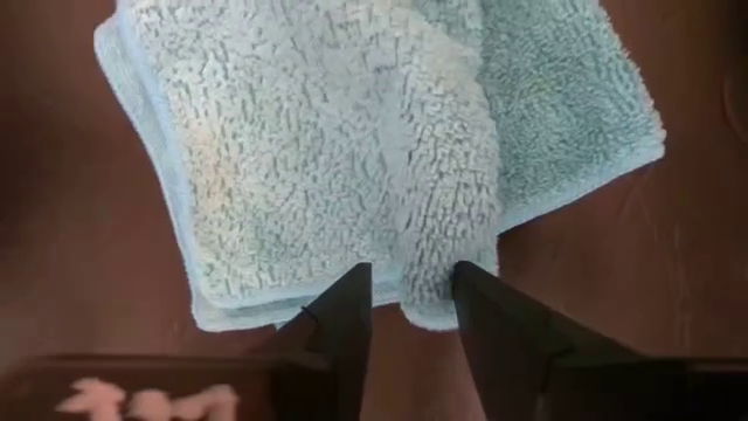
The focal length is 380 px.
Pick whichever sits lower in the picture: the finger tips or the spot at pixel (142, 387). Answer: the spot at pixel (142, 387)
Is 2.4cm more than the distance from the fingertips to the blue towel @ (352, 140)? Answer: no
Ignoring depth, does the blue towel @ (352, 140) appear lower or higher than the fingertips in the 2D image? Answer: higher
